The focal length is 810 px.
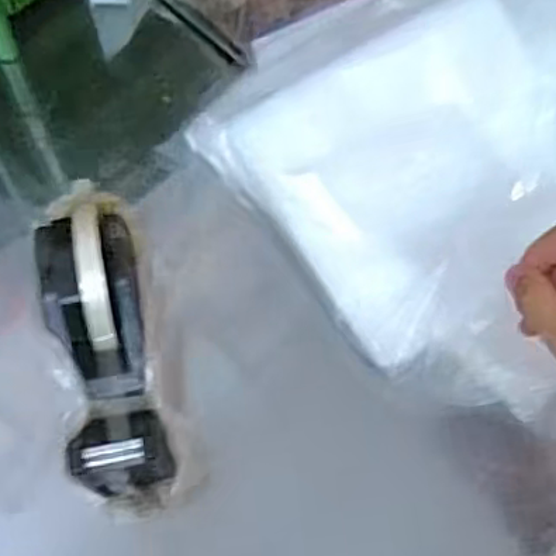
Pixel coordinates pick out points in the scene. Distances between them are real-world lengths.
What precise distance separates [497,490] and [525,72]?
31.6 centimetres

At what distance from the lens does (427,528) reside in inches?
25.54

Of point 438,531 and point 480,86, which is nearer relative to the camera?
point 480,86

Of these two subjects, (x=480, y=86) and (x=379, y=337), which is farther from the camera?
(x=480, y=86)

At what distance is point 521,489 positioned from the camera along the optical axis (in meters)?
0.639

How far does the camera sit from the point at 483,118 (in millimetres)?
567

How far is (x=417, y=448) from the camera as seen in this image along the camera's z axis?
649 mm

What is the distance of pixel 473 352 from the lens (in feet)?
1.688

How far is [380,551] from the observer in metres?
0.642

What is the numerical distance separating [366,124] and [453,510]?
0.317 m

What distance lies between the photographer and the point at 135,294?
18.12 inches

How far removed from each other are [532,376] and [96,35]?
16.14 inches

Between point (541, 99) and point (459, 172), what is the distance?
7.7 cm

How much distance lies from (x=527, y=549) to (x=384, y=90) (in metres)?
0.373

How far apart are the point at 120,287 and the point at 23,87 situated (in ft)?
0.851

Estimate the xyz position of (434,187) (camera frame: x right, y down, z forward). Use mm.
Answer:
(102, -58, 548)

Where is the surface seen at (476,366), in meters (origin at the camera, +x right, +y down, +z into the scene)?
(0.123, 0.056, 0.511)

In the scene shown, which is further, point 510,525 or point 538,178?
point 510,525

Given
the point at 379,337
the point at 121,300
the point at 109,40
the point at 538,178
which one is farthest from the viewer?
the point at 109,40

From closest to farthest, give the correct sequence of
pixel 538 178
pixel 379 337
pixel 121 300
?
pixel 121 300
pixel 379 337
pixel 538 178

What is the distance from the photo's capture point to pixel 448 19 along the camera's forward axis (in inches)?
22.50

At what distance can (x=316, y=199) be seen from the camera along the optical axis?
1.750 feet

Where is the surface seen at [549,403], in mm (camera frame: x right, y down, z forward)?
(169, 79, 513)
